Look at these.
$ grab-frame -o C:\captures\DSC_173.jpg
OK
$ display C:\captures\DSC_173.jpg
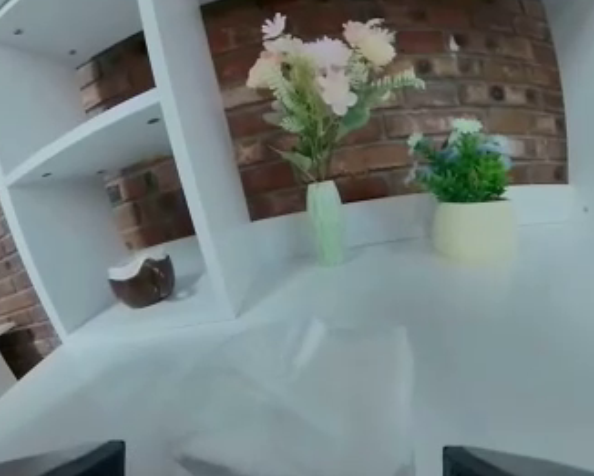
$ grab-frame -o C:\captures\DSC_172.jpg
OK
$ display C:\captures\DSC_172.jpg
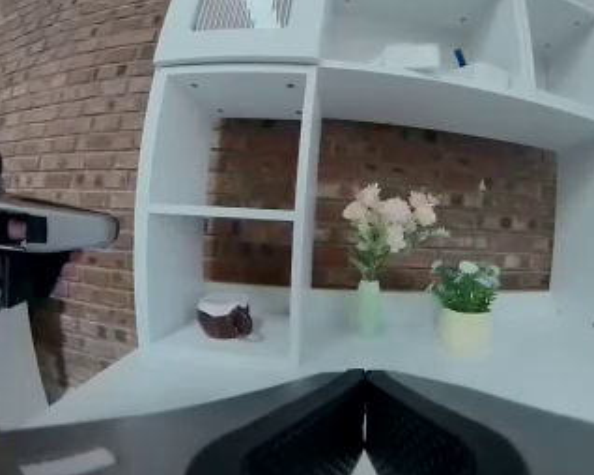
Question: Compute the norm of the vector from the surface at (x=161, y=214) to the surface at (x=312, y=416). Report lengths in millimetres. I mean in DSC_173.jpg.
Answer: 572 millimetres

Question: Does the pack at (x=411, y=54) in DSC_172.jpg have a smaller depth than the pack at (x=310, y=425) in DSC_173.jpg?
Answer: no

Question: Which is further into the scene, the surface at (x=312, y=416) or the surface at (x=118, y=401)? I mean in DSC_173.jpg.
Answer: the surface at (x=118, y=401)

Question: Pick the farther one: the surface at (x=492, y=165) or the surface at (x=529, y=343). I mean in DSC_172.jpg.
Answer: the surface at (x=492, y=165)

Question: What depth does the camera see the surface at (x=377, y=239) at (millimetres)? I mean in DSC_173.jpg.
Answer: 514 millimetres

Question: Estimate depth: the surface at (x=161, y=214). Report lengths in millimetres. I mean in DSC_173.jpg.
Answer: 588 millimetres

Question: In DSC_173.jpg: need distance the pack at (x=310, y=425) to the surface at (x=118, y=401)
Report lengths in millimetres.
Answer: 165 millimetres

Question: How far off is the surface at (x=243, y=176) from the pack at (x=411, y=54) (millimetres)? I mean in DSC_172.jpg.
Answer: 514 millimetres

